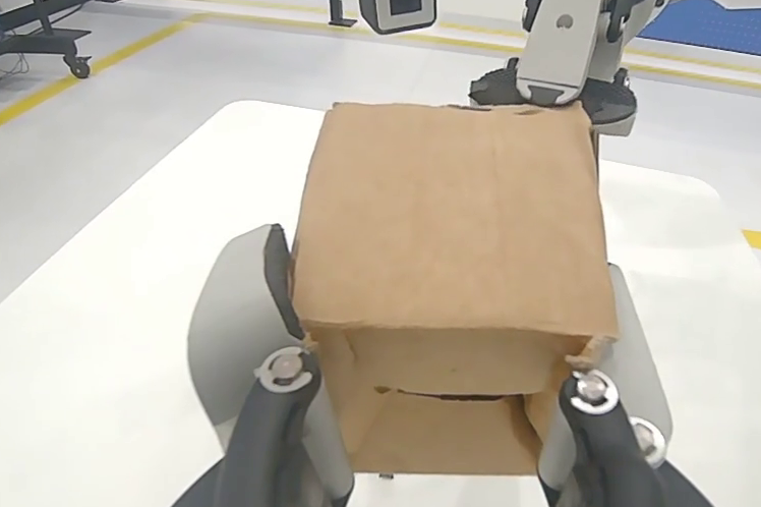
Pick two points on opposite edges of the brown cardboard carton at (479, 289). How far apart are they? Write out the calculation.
Physical size ≈ 6.5 cm
Edges: (293, 287), (611, 291)
Apparent size = √((611 - 293)² + (291 - 287)²) = 318 px
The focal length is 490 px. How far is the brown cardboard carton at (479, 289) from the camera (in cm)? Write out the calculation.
Distance = focal length · physical size / apparent size = 490 · 6.5 / 318 = 10.0 cm
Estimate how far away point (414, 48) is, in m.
2.688
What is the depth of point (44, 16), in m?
2.393
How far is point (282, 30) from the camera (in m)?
2.724
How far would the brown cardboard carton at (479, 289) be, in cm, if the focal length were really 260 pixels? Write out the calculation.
Distance = focal length · physical size / apparent size = 260 · 6.5 / 318 = 5.3 cm
